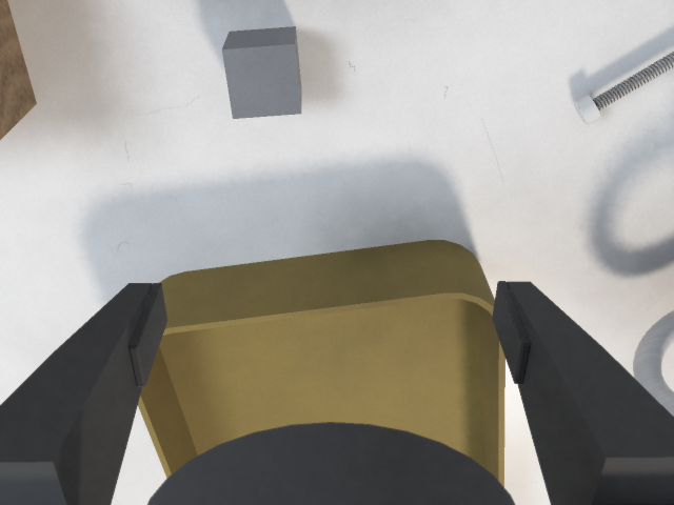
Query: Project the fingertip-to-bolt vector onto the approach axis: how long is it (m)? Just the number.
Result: 0.076
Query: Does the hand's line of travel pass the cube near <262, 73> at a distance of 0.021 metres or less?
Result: No.
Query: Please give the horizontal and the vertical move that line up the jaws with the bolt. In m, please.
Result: 0.088 right, 0.024 up
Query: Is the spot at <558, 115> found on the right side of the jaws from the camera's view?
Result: Yes.
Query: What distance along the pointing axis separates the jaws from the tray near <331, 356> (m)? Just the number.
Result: 0.080
